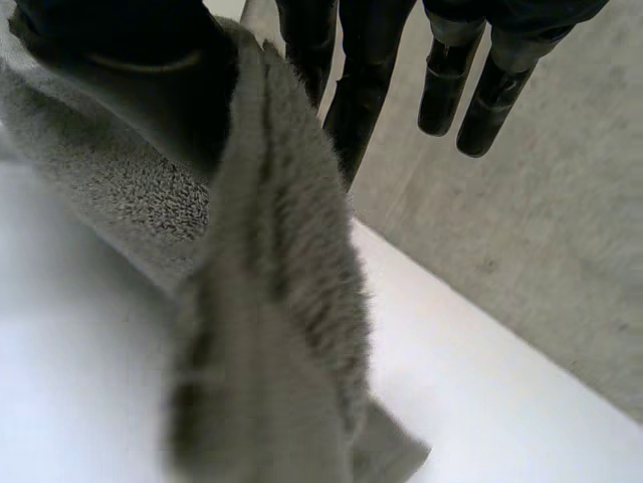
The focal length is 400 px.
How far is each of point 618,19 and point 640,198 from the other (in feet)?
0.814

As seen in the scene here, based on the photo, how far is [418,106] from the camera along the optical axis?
722mm

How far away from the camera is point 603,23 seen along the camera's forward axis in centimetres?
55.1

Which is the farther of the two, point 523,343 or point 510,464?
point 523,343

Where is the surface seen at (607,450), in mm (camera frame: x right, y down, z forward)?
(368, 269, 499)

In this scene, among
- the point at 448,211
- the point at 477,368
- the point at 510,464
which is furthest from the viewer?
the point at 448,211

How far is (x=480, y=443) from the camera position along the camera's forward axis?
1.418 feet

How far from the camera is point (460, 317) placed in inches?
25.34

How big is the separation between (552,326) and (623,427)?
15.6 centimetres

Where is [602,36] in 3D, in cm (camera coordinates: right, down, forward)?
(40.0, -28.3, 55.2)

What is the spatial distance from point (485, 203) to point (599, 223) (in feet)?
0.536

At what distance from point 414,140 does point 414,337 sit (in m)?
0.370

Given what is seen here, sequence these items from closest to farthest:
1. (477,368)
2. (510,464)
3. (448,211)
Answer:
(510,464)
(477,368)
(448,211)

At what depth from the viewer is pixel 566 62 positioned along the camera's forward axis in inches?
22.83

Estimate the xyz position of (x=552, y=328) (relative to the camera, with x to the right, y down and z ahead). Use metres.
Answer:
(0.374, 0.144, 0.628)

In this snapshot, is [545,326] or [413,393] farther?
[545,326]

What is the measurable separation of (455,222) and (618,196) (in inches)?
9.30

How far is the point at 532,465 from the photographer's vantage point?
0.432m

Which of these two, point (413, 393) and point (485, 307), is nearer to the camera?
point (413, 393)

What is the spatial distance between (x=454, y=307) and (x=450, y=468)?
31.0cm

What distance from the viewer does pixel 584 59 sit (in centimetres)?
56.7

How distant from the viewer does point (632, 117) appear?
541mm

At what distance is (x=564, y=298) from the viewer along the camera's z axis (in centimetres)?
61.4
